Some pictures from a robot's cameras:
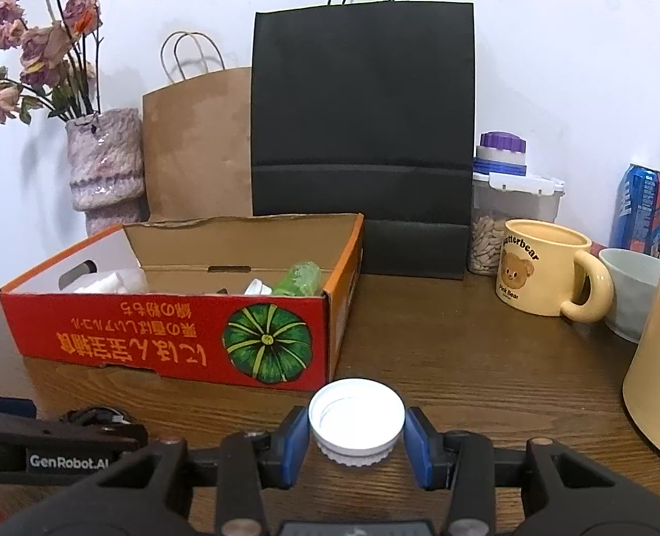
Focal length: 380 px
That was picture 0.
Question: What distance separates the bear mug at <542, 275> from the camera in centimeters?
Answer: Approx. 32.6 cm

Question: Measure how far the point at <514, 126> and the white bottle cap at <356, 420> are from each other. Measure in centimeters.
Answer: Approx. 48.1 cm

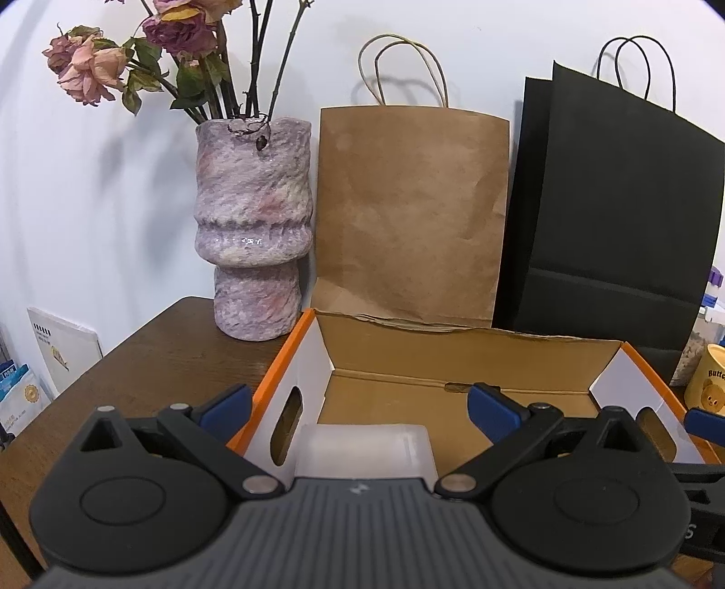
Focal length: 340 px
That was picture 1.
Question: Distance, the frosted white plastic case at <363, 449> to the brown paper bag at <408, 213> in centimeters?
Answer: Approx. 23.0 cm

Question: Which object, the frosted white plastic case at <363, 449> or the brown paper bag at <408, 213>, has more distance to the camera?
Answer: The brown paper bag

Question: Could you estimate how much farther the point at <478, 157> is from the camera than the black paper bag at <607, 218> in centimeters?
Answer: Approx. 5.2 cm

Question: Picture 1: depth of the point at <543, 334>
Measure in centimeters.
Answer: Approx. 29.9 cm

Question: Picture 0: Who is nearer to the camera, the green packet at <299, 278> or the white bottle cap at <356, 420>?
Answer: The white bottle cap

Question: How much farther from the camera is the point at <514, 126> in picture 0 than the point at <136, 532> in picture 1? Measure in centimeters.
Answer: 42.7 cm

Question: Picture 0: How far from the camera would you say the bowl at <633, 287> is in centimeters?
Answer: Approx. 26.1 cm

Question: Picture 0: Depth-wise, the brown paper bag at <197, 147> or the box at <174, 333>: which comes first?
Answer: The box

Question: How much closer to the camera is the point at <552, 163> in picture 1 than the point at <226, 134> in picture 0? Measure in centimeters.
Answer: 24.6 cm

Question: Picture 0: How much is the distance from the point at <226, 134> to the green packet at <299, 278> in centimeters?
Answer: Approx. 27.4 cm

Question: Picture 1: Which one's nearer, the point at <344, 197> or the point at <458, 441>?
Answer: The point at <458, 441>

